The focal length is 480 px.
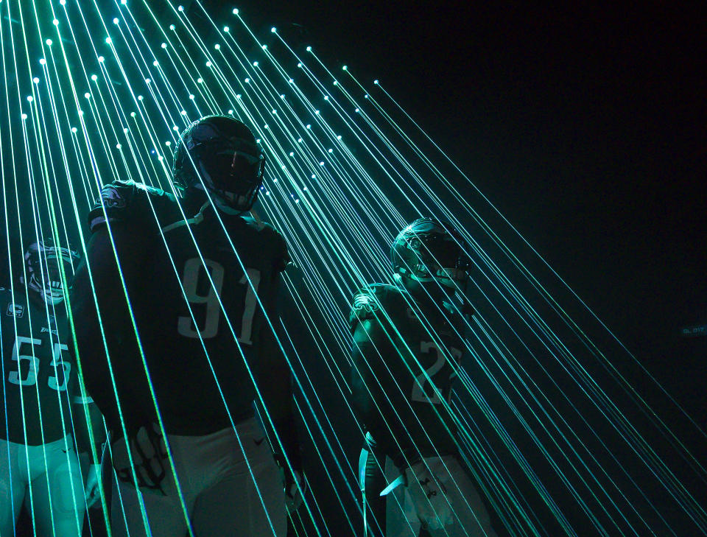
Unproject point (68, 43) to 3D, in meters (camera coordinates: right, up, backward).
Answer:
(-2.50, 1.98, -4.20)

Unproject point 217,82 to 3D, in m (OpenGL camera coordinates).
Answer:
(-1.36, 1.86, -4.79)

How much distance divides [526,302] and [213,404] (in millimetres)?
4002

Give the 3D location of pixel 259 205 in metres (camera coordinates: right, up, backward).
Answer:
(-1.01, 0.68, -5.14)

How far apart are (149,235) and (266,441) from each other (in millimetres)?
1029

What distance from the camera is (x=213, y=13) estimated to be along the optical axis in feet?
14.7

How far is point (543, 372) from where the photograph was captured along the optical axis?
16.5ft

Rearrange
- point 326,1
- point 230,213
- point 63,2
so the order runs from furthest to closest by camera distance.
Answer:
point 326,1 → point 63,2 → point 230,213

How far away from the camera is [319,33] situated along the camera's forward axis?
506cm

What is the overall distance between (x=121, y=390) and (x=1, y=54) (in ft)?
12.3

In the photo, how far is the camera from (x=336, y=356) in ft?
16.1

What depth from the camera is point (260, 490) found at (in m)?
1.90

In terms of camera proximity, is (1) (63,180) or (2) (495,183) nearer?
(1) (63,180)

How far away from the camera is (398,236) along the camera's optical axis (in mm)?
4047

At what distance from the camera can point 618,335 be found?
483cm

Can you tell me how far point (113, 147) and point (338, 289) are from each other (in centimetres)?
260

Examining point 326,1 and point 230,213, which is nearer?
point 230,213

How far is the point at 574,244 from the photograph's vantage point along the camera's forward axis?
17.0 feet

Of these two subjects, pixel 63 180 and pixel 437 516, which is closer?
pixel 437 516

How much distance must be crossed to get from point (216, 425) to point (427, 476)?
157 cm

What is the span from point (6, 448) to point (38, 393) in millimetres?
367

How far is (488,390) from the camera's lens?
5.25 meters

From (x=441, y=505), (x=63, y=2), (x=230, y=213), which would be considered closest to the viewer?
(x=230, y=213)
